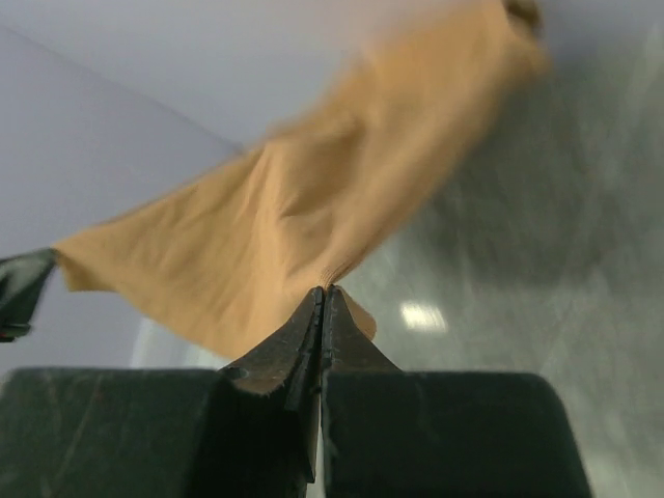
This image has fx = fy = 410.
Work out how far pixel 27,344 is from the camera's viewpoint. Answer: 71.0 cm
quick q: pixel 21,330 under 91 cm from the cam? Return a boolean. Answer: true
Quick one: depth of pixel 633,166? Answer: 40.9 cm
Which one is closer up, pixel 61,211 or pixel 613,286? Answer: pixel 613,286
